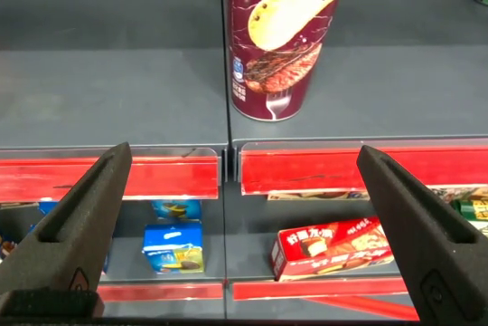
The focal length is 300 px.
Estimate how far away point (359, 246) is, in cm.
50.3
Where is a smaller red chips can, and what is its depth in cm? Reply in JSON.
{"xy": [322, 249], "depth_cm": 49.6}
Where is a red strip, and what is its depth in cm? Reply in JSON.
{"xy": [372, 304], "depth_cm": 80.8}
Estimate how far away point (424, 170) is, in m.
0.25
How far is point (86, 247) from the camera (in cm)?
8.2
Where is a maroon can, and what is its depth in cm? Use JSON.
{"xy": [277, 27], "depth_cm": 19.7}
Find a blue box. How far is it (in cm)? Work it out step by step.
Position in the image: (173, 240)
Opposite edges: (143, 249), (201, 247)
Size in the image = sqrt((201 - 143)**2 + (249 - 247)**2) = 58 px
Actual size ~ 9.6 cm
Distance from the camera = focal length * actual size / size in the image = 300 * 9.6 / 58 = 49.7 cm
